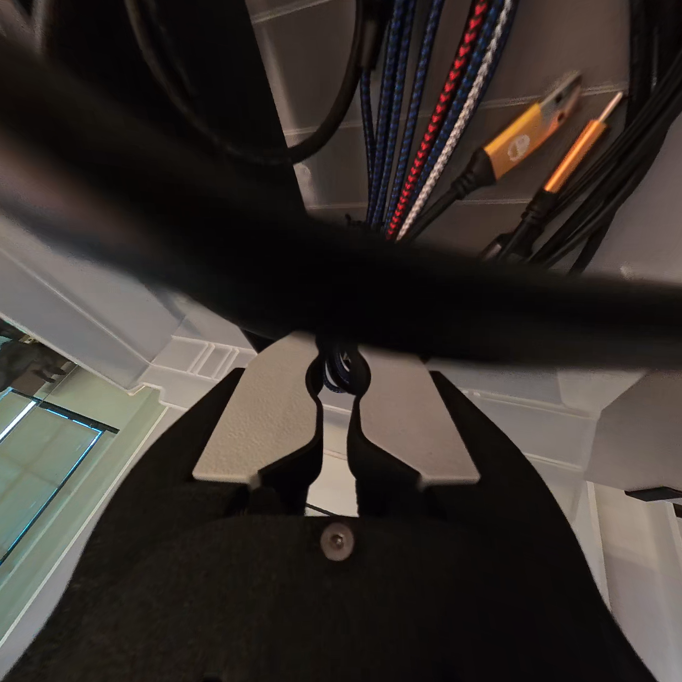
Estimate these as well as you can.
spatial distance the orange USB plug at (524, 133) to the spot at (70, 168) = 4.6 in.
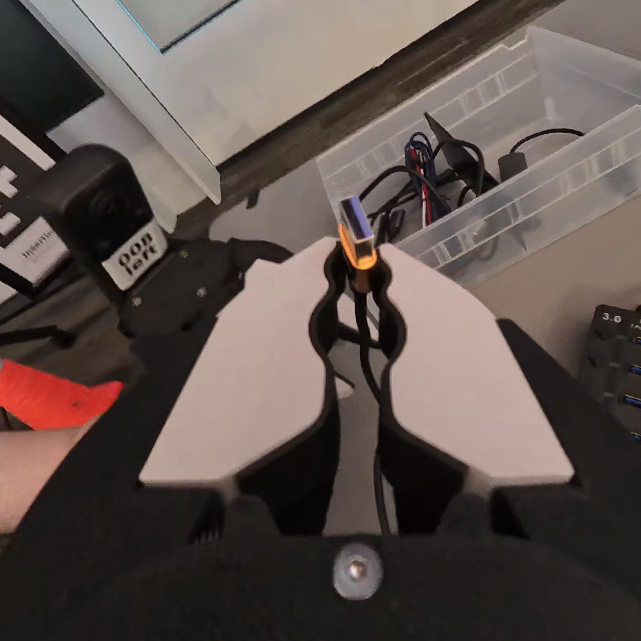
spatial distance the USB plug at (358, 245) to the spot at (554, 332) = 11.2 in.
